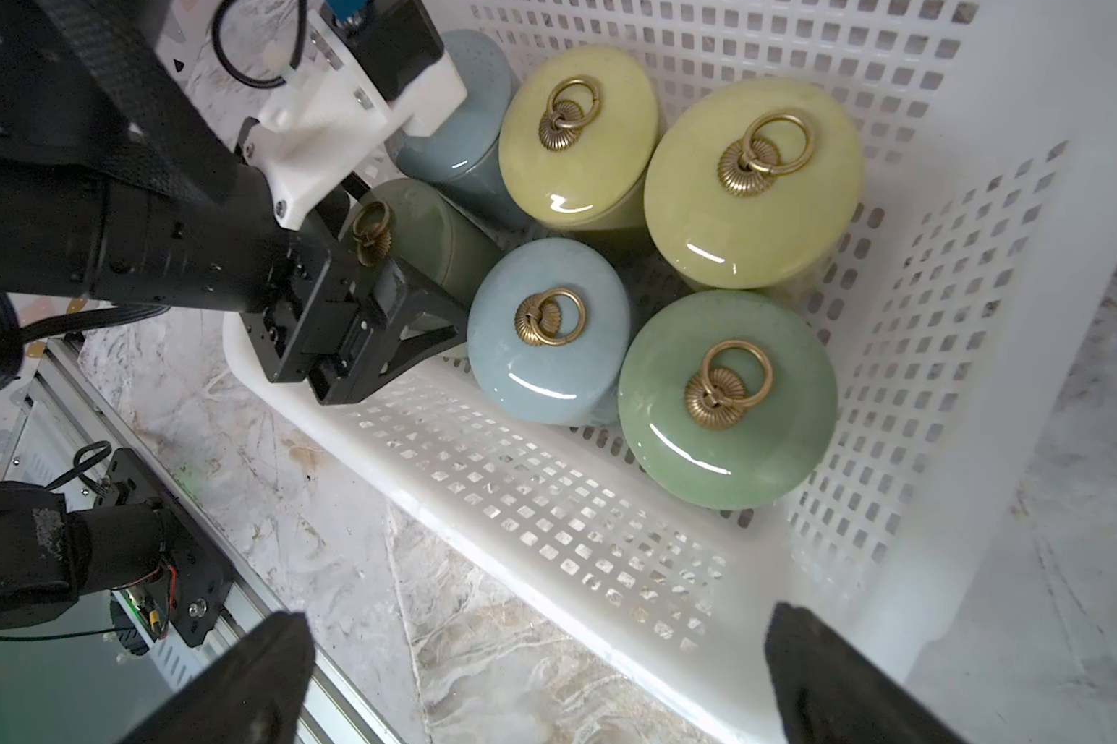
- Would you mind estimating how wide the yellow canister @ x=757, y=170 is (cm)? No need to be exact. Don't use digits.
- eight centimetres
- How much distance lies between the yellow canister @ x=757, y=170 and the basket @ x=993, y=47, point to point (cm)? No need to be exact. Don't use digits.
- nine centimetres
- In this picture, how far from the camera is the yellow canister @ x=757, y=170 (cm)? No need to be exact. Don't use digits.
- eighteen centimetres
